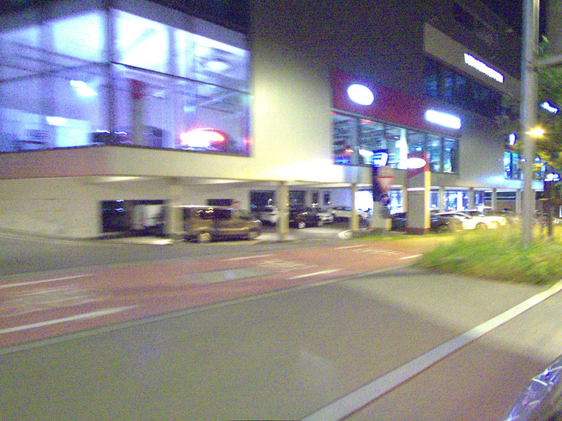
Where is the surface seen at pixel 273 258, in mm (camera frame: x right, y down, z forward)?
(-203, 1138, 8625)

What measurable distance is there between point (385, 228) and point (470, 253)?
11.2m

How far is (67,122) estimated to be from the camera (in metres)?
30.7

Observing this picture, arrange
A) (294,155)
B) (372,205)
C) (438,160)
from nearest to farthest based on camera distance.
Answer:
(294,155) → (372,205) → (438,160)

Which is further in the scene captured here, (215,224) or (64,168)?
(215,224)

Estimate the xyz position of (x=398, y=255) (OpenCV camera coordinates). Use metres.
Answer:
(3.26, 1.20, 9.91)

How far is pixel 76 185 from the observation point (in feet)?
68.0

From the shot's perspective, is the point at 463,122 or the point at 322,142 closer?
the point at 322,142

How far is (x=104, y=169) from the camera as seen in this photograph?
39.7ft

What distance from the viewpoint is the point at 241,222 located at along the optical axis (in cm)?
1998

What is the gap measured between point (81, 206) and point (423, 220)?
19.9 m

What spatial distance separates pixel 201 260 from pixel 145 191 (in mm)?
17823

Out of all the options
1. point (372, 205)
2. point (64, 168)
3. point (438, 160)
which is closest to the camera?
point (64, 168)

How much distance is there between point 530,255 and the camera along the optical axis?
8.39 m

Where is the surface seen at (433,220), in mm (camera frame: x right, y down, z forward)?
(8795, 544, 20600)

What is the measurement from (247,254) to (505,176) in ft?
125

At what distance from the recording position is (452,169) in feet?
98.0

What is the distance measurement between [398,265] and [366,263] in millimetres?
735

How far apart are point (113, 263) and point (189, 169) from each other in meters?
7.11

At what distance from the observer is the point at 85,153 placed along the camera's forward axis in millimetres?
12355

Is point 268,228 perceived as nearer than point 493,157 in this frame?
Yes

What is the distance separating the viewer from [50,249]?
362 inches

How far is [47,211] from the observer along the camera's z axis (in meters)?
19.7
